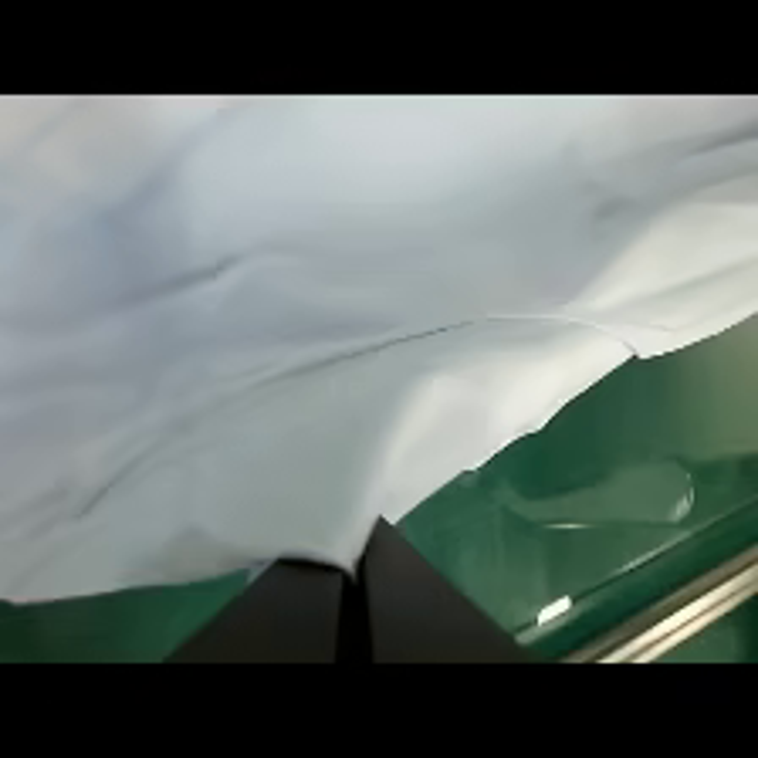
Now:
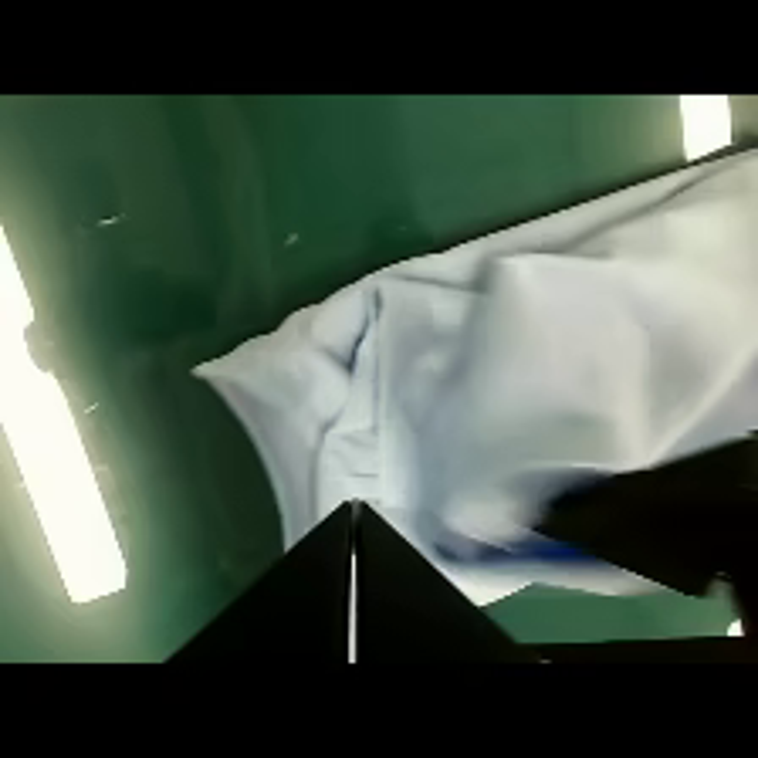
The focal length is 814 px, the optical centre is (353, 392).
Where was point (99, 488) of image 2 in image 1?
out of view
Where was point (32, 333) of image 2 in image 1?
out of view
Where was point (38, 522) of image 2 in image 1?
out of view
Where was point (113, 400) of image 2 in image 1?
out of view
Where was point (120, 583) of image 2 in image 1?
out of view
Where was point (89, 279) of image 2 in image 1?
out of view
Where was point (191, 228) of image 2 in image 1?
out of view
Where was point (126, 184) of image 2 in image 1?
out of view
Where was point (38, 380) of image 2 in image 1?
out of view
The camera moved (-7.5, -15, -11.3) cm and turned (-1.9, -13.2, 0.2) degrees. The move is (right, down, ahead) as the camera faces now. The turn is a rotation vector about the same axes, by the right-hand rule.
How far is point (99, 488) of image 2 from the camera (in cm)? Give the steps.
Match in image 1: out of view, so can't triangulate
Estimated depth ~ 37.6 cm
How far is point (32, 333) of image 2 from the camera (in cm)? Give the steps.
Match in image 1: out of view, so can't triangulate
Estimated depth ~ 35.3 cm
